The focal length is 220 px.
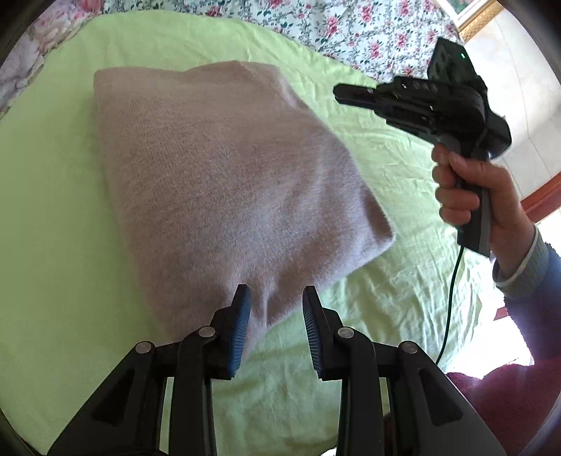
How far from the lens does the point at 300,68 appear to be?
1.153 feet

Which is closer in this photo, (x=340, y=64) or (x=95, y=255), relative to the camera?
(x=95, y=255)

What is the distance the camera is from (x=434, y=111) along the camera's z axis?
0.400 ft

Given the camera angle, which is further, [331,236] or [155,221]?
[331,236]

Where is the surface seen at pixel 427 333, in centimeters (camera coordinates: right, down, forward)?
(23.1, 15.0, 24.8)

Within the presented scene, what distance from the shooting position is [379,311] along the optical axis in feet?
0.764

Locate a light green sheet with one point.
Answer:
(52, 210)

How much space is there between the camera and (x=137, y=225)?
130 mm

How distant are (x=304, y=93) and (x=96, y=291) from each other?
425mm

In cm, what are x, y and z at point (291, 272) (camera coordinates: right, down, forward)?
(1.1, 2.9, 17.1)

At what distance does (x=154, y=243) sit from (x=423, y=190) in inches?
19.49

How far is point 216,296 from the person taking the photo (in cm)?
13.7

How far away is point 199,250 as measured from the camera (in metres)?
0.139

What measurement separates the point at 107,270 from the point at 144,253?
47mm

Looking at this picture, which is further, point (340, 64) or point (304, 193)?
point (340, 64)

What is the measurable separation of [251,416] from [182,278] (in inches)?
5.22

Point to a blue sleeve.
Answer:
(526, 266)

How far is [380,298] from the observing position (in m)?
0.239

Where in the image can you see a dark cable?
[450, 298]

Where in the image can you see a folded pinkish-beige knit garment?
(217, 168)

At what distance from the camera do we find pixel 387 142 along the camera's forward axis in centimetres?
40.3
